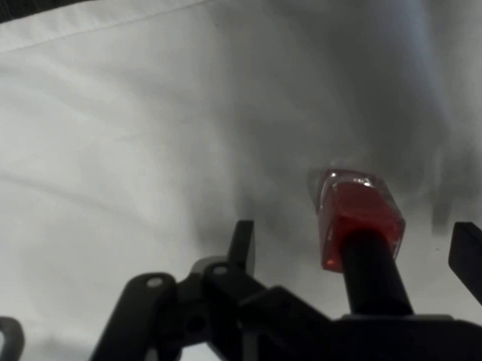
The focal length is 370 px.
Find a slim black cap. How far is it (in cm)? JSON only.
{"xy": [375, 280], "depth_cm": 11.0}
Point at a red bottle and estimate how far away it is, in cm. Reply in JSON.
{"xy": [358, 200], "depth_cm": 14.4}
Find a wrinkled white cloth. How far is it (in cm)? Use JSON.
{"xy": [112, 176], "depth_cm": 17.2}
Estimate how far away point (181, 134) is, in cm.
16.5
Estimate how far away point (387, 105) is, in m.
0.159
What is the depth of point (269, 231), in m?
0.180
